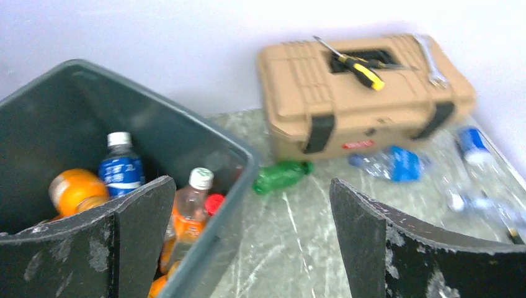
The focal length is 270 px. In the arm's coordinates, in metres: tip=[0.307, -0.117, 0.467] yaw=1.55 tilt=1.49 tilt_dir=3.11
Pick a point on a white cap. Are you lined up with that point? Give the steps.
White cap: at (201, 175)
Going straight down, the gripper lands at: (247, 290)
Error right in the picture ≈ -0.070 m
Error up in the picture ≈ 0.117 m
Picture right, in the arm's axes = (cos(yaw), sin(yaw)) = (cos(1.55), sin(1.55)) = (0.021, 1.000)
Picture up, in the arm's axes = (-sin(yaw), cos(yaw)) = (-1.000, 0.021)
Move = error right × picture right + error up × picture up = -0.070 × (0.021, 1.000) + 0.117 × (-1.000, 0.021) = (-0.118, -0.068) m
New position = tip + move = (0.307, -0.117) + (-0.118, -0.068) = (0.189, -0.185) m
Length of the move = √((-0.118)² + (-0.068)²) = 0.136 m
Lined up (within 0.02 m)? 0.136 ≥ 0.02, so no
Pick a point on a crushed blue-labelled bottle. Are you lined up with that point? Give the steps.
Crushed blue-labelled bottle: at (121, 174)
Going straight down, the gripper lands at: (247, 290)
Error right in the picture ≈ -0.199 m
Error up in the picture ≈ 0.129 m
Picture right, in the arm's axes = (cos(yaw), sin(yaw)) = (cos(1.55), sin(1.55)) = (0.021, 1.000)
Picture up, in the arm's axes = (-sin(yaw), cos(yaw)) = (-1.000, 0.021)
Move = error right × picture right + error up × picture up = -0.199 × (0.021, 1.000) + 0.129 × (-1.000, 0.021) = (-0.133, -0.196) m
New position = tip + move = (0.307, -0.117) + (-0.133, -0.196) = (0.174, -0.313) m
Length of the move = √((-0.133)² + (-0.196)²) = 0.237 m
Lined up (within 0.02 m)? 0.237 ≥ 0.02, so no
